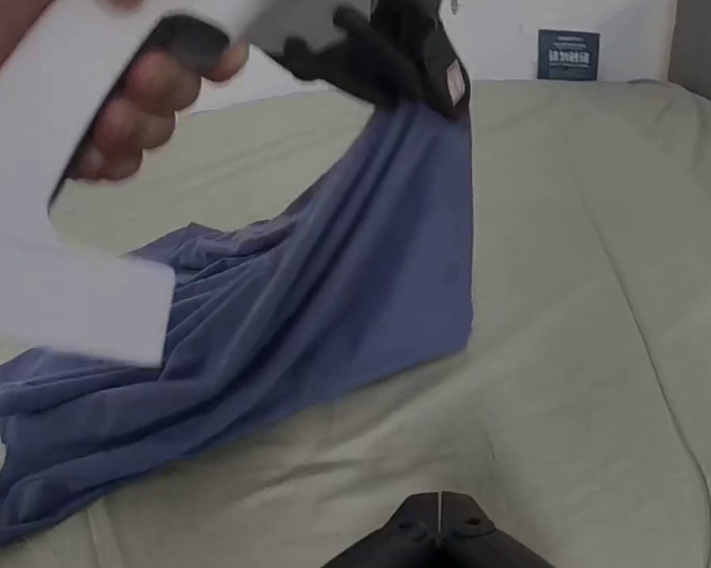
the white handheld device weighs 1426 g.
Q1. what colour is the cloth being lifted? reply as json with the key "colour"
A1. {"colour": "blue"}

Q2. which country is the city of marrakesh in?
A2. marrakesh is in morocco.

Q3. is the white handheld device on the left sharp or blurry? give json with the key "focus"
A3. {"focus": "blurry"}

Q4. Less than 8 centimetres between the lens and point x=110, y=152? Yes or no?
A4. no

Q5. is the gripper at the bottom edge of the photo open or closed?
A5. it's closed

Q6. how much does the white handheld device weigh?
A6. 1426 g

